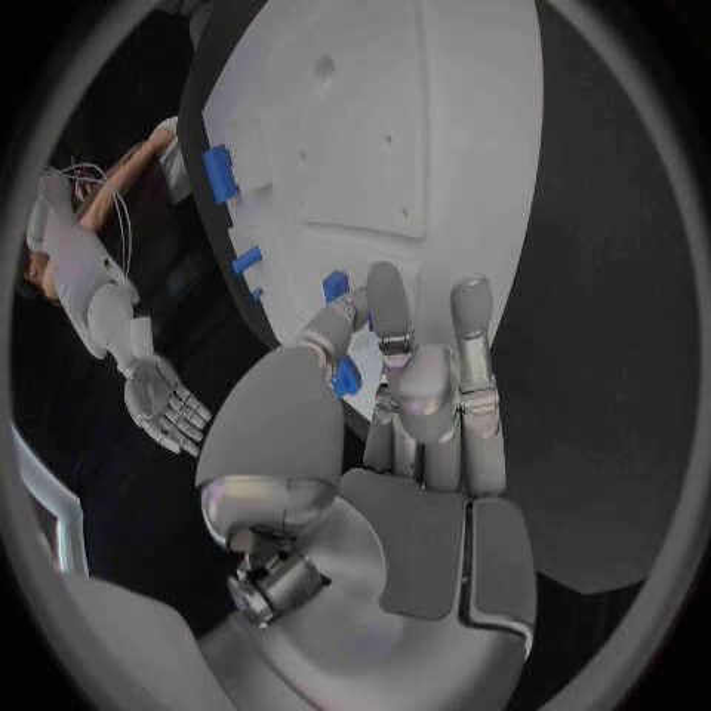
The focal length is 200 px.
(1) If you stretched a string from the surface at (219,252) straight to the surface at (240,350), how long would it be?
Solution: 0.655 metres
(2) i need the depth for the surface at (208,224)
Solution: 0.409 metres
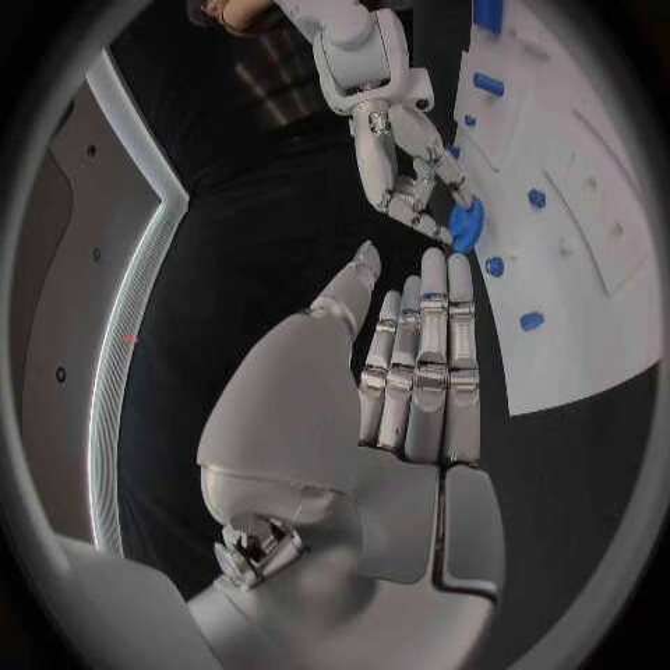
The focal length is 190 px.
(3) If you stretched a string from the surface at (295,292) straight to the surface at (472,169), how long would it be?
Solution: 0.635 metres
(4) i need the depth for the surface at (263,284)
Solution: 0.754 metres
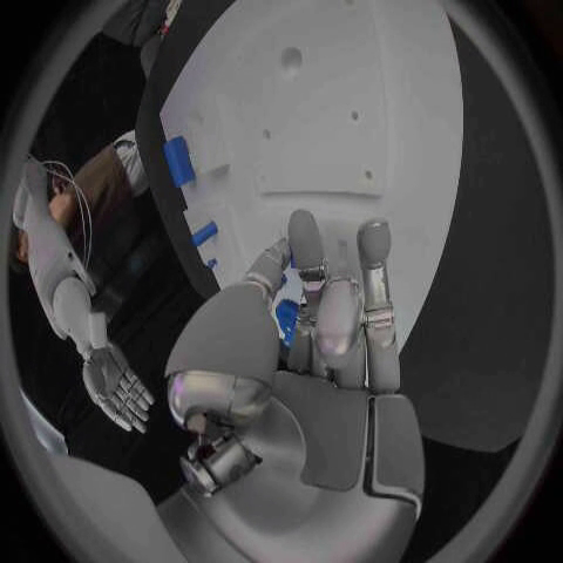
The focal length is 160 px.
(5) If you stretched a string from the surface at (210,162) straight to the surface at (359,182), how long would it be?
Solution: 0.141 metres
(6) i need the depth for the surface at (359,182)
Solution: 0.089 metres
